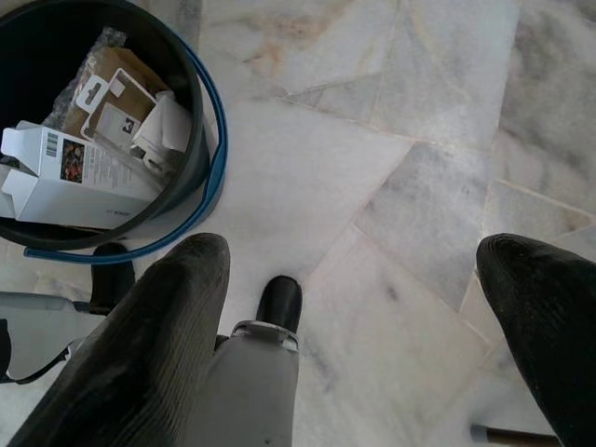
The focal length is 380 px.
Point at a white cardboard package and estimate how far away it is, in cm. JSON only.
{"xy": [73, 183], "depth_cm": 44.0}
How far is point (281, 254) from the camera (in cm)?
63.0
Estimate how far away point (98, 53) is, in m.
0.444
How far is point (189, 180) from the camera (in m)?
0.440
